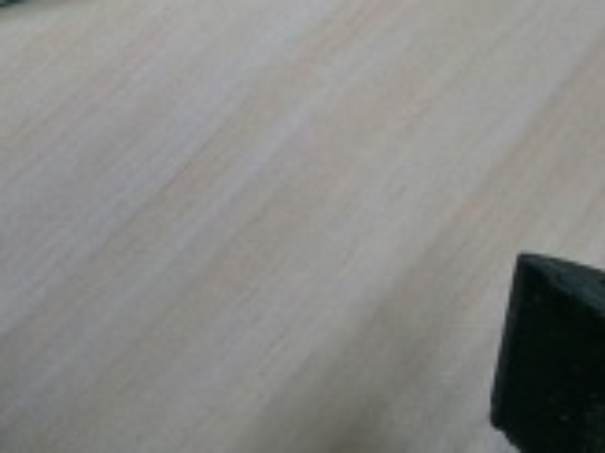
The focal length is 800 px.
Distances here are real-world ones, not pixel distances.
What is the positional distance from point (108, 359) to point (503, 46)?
93 mm

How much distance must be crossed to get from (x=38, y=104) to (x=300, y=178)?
4.5 centimetres

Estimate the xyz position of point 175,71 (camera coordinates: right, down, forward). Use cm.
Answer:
(-2.2, -2.7, 13.8)

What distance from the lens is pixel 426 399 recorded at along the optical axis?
0.124m

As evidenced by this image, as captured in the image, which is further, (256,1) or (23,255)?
(256,1)

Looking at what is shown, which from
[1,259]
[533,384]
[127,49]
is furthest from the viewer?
[127,49]

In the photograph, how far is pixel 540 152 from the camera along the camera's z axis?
0.488ft

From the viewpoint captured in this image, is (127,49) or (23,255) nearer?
(23,255)

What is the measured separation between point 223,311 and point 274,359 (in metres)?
0.010

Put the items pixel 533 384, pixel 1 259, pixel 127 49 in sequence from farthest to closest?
1. pixel 127 49
2. pixel 1 259
3. pixel 533 384

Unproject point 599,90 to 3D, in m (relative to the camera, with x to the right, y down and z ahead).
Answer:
(0.051, -0.024, 0.158)

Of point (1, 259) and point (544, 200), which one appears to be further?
point (544, 200)

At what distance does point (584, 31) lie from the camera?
0.164 metres

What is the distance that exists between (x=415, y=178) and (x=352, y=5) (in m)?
0.037

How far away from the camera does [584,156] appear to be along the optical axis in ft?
0.494

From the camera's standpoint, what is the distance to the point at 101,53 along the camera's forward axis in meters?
0.136

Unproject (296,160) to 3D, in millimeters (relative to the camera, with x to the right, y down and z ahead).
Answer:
(-2, -11, 136)

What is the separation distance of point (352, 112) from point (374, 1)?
0.026m

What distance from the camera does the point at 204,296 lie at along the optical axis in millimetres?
122

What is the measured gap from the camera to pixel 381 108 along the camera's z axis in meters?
0.145

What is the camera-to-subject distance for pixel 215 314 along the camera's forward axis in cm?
12.1

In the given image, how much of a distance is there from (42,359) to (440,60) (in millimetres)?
89

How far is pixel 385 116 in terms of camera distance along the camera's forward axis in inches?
5.69
